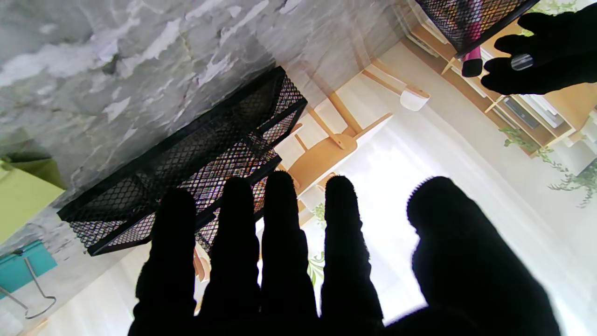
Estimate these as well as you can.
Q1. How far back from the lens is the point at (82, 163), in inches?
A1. approx. 6.0in

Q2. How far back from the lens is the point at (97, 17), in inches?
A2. approx. 3.4in

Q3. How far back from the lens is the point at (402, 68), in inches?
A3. approx. 20.9in

